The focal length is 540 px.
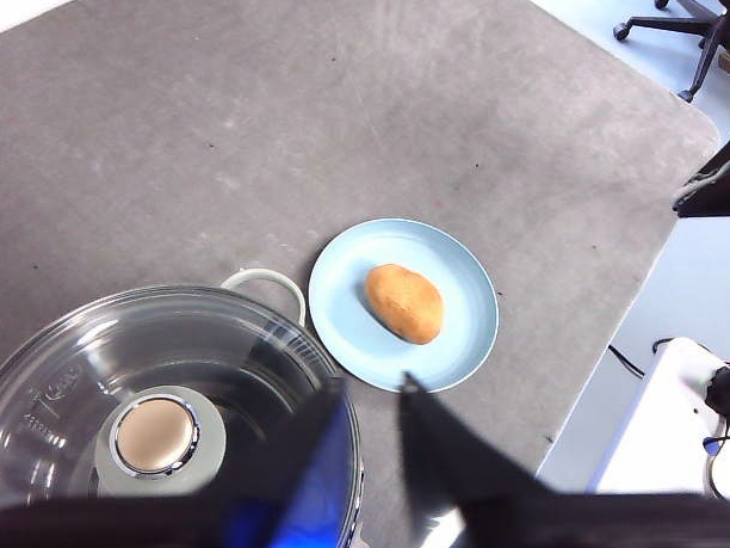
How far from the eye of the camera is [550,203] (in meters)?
0.68

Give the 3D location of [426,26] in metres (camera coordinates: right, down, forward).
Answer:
(0.091, -0.365, 0.805)

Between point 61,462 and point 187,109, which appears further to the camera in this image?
point 187,109

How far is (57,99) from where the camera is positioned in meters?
0.62

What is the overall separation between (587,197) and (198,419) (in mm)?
570

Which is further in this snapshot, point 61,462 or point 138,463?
point 61,462

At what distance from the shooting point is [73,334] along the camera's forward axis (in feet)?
1.21

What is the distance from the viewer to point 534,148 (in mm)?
720

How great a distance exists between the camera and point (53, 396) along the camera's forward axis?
356mm

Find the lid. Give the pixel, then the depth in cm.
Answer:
[149, 411], 30.1 cm

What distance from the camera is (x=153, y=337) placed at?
1.299 ft

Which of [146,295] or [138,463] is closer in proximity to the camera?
[138,463]

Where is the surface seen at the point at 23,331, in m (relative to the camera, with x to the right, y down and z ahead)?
(-0.306, 0.052, 0.492)

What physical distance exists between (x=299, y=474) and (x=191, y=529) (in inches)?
1.24

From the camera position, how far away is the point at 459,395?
0.54 meters

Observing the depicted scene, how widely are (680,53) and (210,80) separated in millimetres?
2246

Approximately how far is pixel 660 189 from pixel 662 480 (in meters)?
0.37

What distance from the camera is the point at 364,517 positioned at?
18.43 inches
